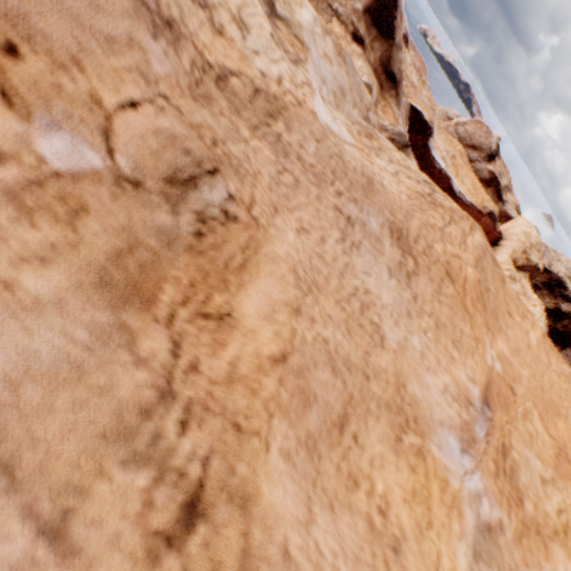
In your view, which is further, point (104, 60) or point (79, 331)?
point (104, 60)

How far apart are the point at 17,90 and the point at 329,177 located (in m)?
4.90

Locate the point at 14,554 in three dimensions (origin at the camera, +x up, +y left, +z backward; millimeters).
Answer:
(-1609, 1614, -2545)

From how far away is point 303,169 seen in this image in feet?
24.0

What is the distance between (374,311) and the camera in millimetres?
7138

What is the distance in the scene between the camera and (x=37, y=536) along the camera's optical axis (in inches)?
107

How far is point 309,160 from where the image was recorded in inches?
297

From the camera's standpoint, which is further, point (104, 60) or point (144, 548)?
point (104, 60)

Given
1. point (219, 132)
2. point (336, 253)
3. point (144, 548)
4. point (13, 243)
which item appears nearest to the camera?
point (144, 548)

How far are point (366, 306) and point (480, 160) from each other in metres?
52.8

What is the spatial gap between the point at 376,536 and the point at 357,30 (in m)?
18.8

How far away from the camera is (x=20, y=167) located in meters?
3.73

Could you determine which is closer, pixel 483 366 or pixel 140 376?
pixel 140 376

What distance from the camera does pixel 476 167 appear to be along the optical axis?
53458 millimetres

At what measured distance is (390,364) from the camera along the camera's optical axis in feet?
22.5

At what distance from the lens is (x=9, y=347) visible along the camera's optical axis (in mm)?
3009

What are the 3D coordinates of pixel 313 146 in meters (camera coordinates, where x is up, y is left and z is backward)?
(2.30, -0.45, -7.82)

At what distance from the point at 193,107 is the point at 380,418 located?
15.6ft

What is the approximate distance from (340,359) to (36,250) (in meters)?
3.84

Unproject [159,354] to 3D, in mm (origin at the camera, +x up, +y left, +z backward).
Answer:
(-633, 1143, -4033)

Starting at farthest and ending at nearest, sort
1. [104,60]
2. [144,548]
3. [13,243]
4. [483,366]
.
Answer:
1. [483,366]
2. [104,60]
3. [13,243]
4. [144,548]

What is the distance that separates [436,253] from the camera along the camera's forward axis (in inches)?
354

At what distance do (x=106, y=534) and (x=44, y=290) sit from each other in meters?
1.88
